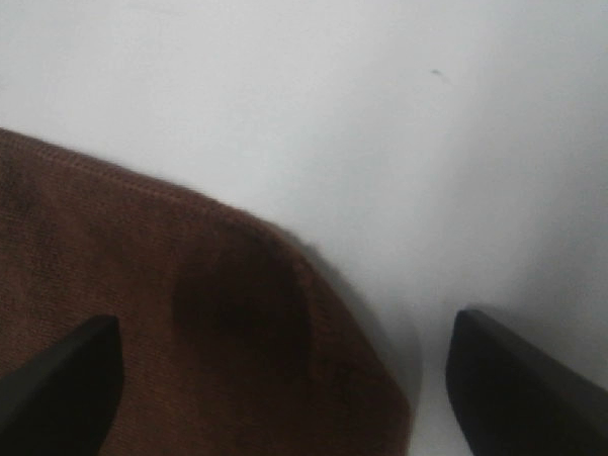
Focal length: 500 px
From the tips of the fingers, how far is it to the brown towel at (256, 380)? 0.012 m
